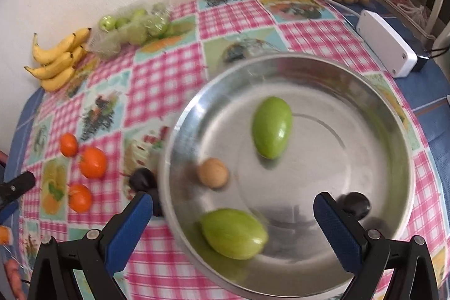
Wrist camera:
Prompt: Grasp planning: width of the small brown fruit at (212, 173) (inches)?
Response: around 1.0 in

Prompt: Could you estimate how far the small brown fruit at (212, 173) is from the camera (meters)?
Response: around 0.162 m

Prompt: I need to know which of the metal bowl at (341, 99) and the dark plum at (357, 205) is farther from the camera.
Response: the metal bowl

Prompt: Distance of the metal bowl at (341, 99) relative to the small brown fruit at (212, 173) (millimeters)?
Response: around 157 mm

